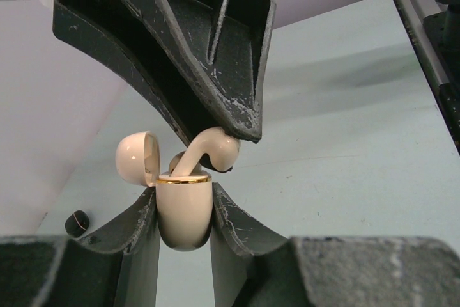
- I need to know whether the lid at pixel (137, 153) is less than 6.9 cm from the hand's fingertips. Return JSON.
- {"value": true}
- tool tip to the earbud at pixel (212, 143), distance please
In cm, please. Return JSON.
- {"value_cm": 5.3}
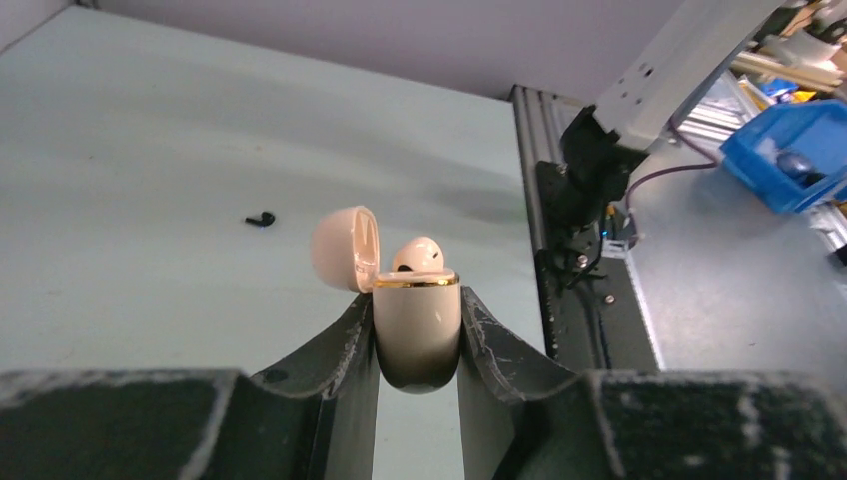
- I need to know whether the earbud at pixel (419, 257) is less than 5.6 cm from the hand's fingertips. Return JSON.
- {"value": true}
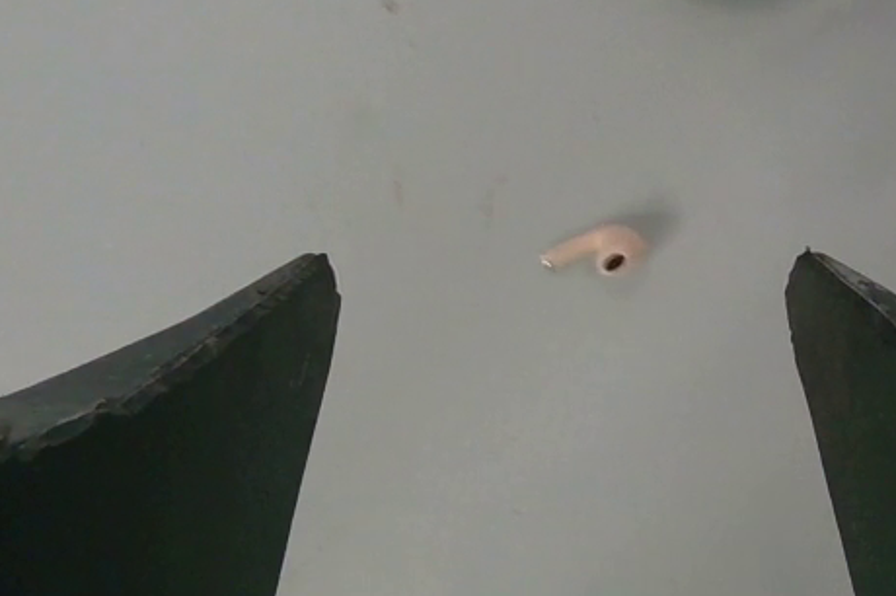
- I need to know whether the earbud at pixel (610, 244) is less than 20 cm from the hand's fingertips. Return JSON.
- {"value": true}
